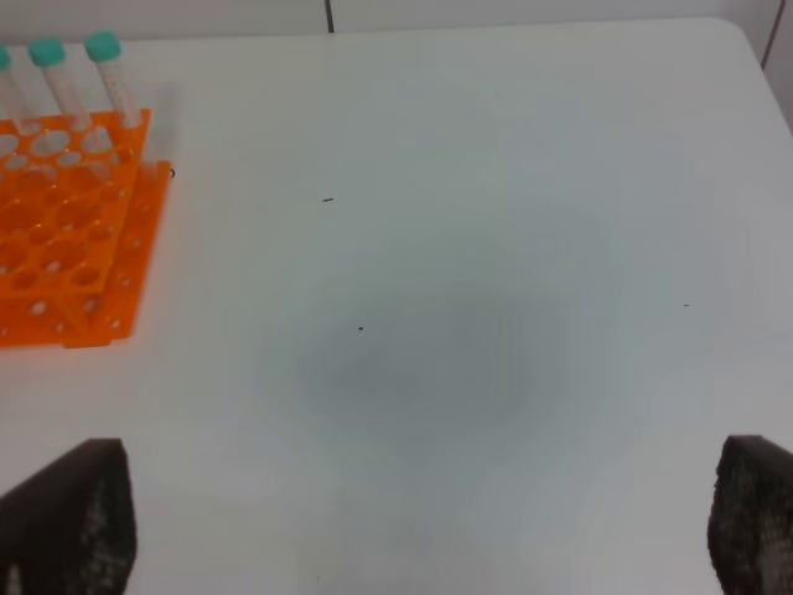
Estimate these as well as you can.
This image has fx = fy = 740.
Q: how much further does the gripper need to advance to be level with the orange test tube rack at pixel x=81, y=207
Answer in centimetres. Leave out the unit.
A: 37.5
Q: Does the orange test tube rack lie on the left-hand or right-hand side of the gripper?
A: left
